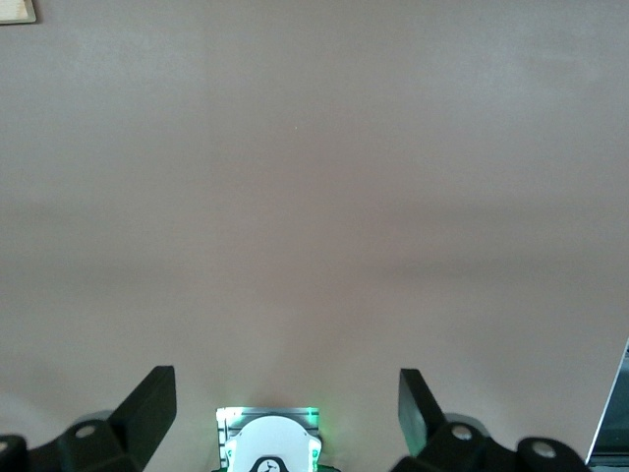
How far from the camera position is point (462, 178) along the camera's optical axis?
1.947 ft

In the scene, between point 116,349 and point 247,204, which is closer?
point 247,204

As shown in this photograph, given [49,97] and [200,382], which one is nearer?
[49,97]

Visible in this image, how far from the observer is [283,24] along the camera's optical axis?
0.516 metres

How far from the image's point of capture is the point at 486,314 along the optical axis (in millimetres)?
672

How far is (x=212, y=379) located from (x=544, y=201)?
650 mm

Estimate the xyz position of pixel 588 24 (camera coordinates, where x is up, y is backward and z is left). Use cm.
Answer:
(29.9, -52.9, -38.0)

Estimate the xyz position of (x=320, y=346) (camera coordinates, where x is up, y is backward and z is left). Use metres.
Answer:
(-0.196, -0.682, -0.007)

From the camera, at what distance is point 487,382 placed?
72.0 cm

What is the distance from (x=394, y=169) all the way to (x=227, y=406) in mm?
531

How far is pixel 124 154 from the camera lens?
0.565 meters

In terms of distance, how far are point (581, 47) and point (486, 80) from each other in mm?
138

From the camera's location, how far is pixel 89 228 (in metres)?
0.599

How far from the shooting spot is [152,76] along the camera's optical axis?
1.744 feet

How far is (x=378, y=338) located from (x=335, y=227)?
22.4 cm

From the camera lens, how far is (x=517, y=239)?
2.063 feet

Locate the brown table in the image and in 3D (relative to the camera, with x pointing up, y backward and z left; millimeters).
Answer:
[314, 178], at (91, -586, 3)
